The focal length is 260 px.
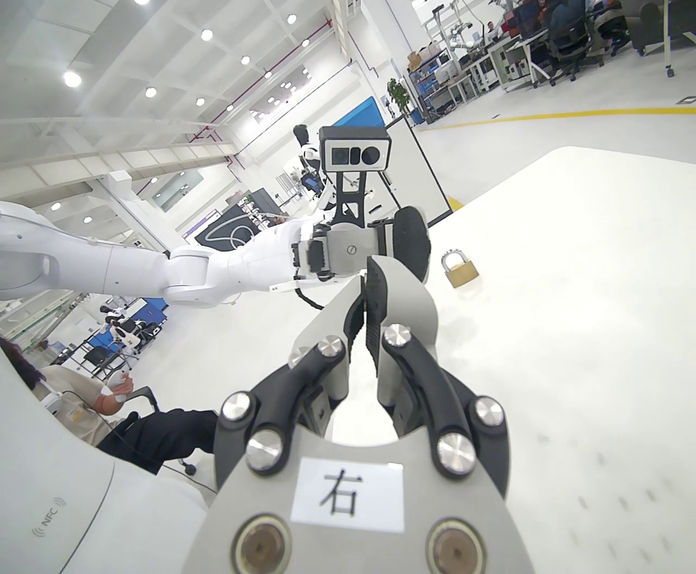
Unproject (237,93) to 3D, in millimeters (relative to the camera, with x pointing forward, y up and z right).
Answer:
(5988, 4415, -2734)

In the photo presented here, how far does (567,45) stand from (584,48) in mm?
206

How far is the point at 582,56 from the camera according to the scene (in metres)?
2.92

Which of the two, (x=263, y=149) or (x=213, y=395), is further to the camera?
(x=263, y=149)

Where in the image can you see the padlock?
(459,269)

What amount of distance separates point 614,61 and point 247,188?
22.912ft

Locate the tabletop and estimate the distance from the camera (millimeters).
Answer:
(571, 354), 243 millimeters

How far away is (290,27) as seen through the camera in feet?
15.98

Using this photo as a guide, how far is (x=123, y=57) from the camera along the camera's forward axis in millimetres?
2966

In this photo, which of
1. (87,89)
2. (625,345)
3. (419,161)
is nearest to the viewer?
(625,345)

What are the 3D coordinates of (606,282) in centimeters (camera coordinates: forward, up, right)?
(26.9, -0.9, 28.5)

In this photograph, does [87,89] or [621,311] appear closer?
[621,311]

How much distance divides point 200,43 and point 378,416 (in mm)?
5705

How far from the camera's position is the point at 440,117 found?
5.94 m

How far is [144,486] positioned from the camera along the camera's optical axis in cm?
30.0

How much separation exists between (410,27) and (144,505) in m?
7.10

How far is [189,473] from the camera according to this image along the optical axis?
161.7 centimetres

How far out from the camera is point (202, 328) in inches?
172.06

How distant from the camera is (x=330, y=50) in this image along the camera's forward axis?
579.0 centimetres
